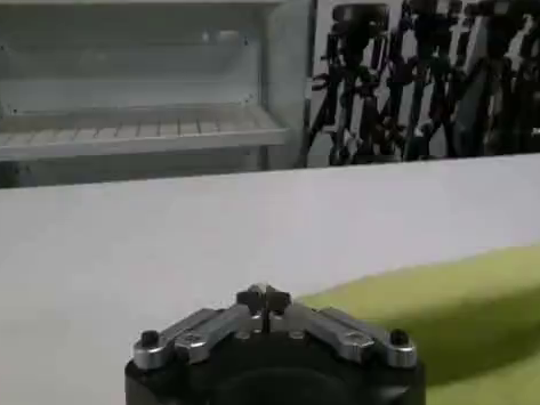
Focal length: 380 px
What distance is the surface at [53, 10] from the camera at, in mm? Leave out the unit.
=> 1120
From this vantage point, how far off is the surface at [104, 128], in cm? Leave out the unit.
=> 107
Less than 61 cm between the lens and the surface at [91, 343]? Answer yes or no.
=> Yes
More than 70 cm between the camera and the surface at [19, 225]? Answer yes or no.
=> No
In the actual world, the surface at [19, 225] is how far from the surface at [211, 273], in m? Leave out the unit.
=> 0.26
